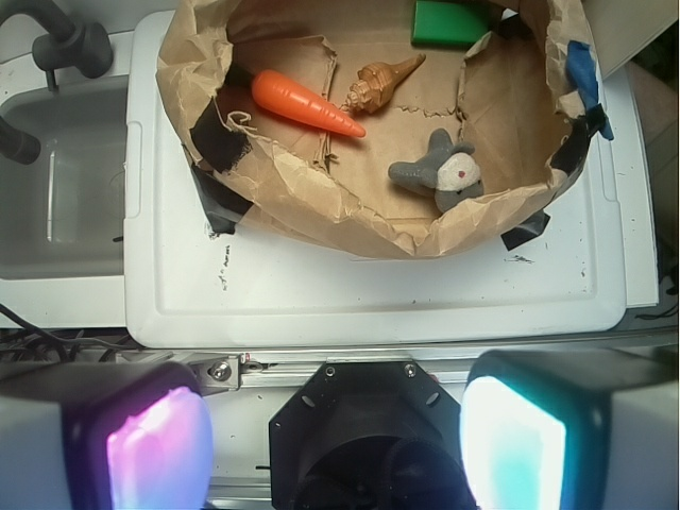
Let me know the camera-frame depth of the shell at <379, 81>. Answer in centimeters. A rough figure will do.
25

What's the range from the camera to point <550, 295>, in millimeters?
272

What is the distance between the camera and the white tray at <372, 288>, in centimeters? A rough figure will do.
28

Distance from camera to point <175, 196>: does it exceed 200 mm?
yep

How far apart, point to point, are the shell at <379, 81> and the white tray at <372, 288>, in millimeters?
156

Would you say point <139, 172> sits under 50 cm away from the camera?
yep

